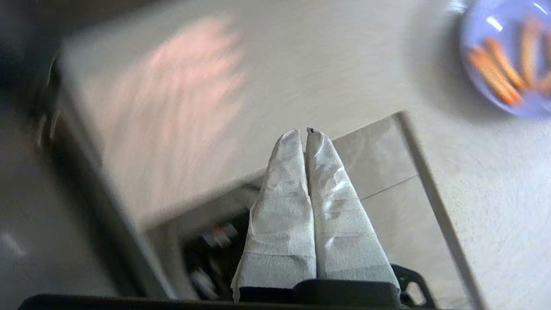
[request] How far into the scene is the point at (82, 192), counting from the camera (metres)?
[reply] From the viewpoint of this photo, the point at (82, 192) is 0.366 meters away.
[request] How far back from the lens is the point at (34, 204) (metres)?
[reply] Along the camera's viewing axis, the point at (34, 204) is 0.362 meters out.
[request] Compute the depth of the point at (226, 176) in camera coordinates. Give it in metres.
[reply] The scene depth at the point at (226, 176) is 0.376 meters.
[request] How far does the point at (115, 16) lie from the point of view of this shot (metres)?
[reply] The point at (115, 16) appears at a camera distance of 0.357 meters.
[request] What's the distance from my viewpoint to the point at (171, 266) (metres)?
[reply] The point at (171, 266) appears at a camera distance of 0.385 meters.
[request] How far is it from the point at (82, 192) over to the point at (226, 176) (metres)?
[reply] The straight-line distance between the point at (82, 192) and the point at (226, 176) is 0.182 meters.
[request] Tell me how far into the scene the point at (534, 233) sits, measured from the camera. Give it in metres.
[reply] The point at (534, 233) is at a depth of 0.402 meters.
